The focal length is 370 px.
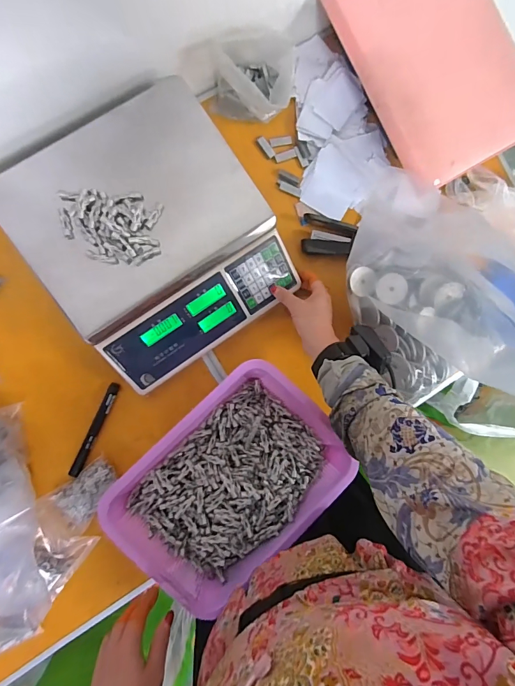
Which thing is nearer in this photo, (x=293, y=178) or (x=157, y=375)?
(x=157, y=375)

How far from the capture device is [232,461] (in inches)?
20.65

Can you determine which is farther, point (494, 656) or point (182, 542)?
point (182, 542)

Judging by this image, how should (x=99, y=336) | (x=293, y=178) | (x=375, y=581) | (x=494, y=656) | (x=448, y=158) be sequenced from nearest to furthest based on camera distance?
(x=494, y=656)
(x=375, y=581)
(x=99, y=336)
(x=448, y=158)
(x=293, y=178)

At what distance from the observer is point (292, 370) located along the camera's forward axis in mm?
600

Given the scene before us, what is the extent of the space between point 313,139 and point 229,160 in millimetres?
187

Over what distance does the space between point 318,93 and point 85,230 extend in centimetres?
41.2

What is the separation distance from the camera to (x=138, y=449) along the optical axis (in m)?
0.558

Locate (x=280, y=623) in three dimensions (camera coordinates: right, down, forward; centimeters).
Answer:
(1.9, 22.5, 29.1)

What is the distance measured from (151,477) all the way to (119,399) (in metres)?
0.125

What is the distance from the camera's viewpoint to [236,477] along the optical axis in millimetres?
512

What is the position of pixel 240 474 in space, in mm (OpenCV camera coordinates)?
(-24, 185, 513)

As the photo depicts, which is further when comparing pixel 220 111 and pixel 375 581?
pixel 220 111

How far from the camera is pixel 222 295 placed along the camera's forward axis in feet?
1.702

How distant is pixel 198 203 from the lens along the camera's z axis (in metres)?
0.471

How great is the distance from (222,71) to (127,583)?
74.6 centimetres

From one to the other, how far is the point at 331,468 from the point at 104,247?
429 millimetres

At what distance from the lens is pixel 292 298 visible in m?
0.529

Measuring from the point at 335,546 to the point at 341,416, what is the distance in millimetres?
145

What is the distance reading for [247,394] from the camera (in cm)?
54.9

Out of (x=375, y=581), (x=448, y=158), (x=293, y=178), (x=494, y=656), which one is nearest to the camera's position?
(x=494, y=656)

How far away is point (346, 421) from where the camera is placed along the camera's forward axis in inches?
16.37

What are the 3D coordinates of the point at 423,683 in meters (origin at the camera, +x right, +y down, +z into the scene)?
(0.084, 0.172, 0.180)
